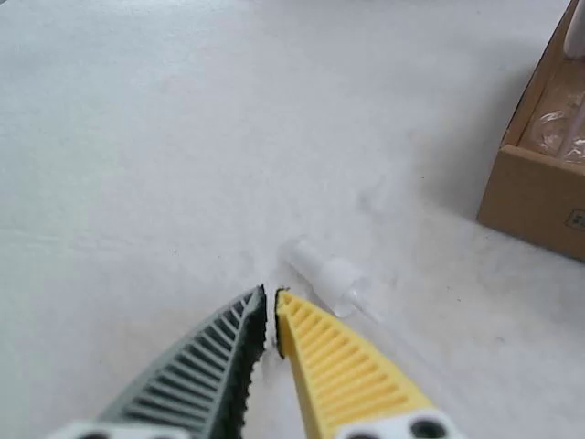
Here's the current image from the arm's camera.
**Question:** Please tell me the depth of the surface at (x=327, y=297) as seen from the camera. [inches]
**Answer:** I'd say 6.9 inches.

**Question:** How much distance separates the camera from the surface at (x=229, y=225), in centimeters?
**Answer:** 21.1 centimeters.

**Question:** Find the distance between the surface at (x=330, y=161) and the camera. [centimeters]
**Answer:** I'd say 22.7 centimeters.

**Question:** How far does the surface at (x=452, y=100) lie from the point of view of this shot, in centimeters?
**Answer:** Close to 24.0 centimeters.

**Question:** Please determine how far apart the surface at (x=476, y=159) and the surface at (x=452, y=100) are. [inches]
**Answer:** 1.8 inches

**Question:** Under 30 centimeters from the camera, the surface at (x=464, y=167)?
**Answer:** yes

